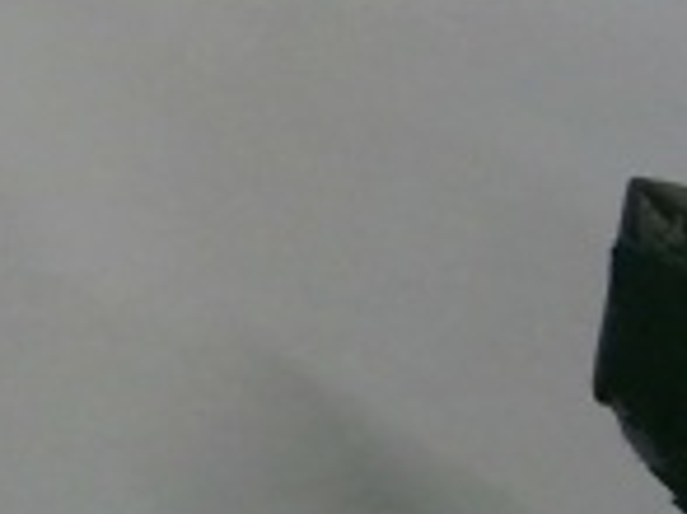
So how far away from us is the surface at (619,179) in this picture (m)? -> about 0.165 metres
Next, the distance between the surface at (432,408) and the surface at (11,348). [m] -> about 0.059 metres
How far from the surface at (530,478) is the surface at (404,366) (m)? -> about 0.021 metres
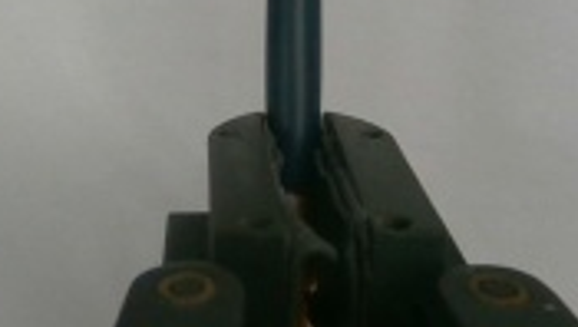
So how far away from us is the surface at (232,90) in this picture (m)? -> about 0.169 metres
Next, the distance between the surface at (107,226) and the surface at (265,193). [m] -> about 0.088 metres
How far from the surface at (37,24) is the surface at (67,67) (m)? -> about 0.013 metres
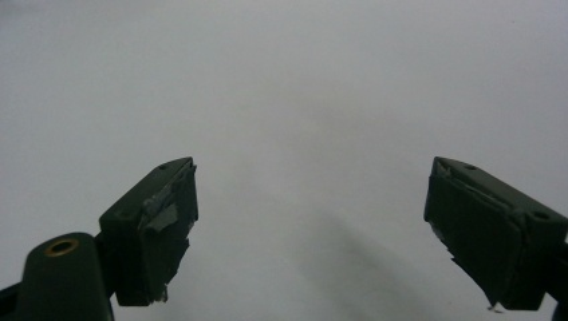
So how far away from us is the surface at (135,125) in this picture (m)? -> about 0.187 metres
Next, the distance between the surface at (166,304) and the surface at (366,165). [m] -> about 0.117 metres
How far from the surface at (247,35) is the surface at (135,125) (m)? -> about 0.110 metres
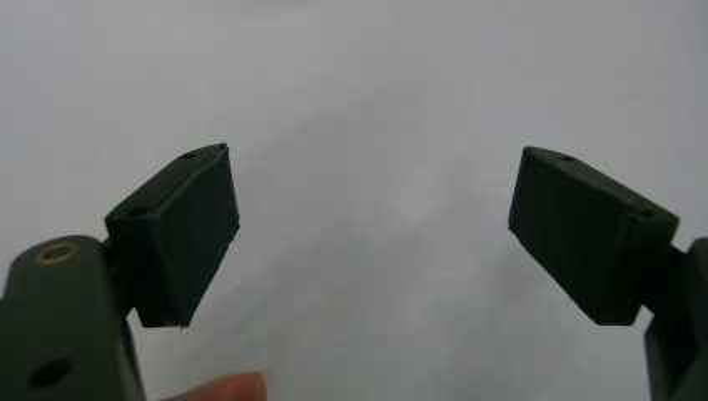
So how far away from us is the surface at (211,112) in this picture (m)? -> about 0.152 metres
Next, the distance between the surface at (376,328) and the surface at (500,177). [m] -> about 0.071 metres
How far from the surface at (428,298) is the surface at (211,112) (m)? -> about 0.114 metres
